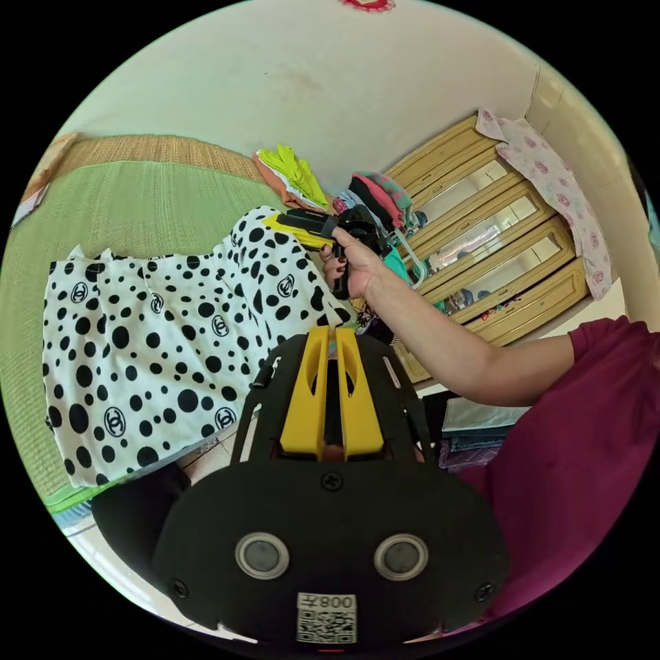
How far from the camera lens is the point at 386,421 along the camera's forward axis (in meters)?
0.069

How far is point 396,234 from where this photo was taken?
152.9cm

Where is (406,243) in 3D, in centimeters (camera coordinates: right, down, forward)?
(66.4, -84.1, 156.5)

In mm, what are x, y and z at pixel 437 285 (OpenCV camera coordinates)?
(1016, -496, 1691)

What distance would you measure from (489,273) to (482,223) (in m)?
0.476

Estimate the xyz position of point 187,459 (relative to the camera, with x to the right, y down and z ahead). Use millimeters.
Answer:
(-643, 540, 597)

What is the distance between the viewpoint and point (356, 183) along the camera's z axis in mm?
1213

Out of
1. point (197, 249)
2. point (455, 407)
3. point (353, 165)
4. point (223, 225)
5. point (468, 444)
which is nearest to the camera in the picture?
point (197, 249)

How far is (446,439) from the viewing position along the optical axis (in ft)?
2.664

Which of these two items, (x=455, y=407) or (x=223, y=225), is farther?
(x=455, y=407)

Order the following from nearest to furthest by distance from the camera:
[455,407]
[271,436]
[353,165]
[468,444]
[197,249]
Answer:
[271,436]
[197,249]
[468,444]
[455,407]
[353,165]

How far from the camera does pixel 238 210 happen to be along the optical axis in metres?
0.557

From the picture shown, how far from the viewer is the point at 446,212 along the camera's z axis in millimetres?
1392

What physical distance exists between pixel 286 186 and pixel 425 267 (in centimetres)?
149.5

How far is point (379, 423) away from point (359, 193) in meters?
1.625

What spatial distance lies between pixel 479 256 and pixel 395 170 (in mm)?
1166

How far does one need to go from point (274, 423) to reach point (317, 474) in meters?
0.028

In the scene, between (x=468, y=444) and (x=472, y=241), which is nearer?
(x=468, y=444)

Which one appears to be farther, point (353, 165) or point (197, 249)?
point (353, 165)

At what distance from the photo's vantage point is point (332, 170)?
4.095ft

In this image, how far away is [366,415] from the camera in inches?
2.84

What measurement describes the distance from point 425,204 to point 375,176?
0.635 metres

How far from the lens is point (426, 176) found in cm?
131.3
